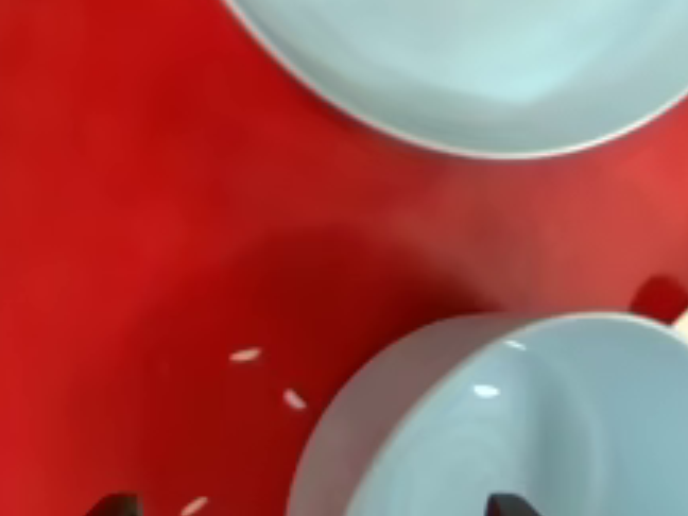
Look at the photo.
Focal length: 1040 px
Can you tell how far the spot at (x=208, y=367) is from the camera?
Depth: 236 millimetres.

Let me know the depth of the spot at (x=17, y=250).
It's roughly 213 millimetres from the lens.

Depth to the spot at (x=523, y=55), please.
About 256 millimetres.

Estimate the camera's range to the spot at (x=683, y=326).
It's 286 millimetres away.

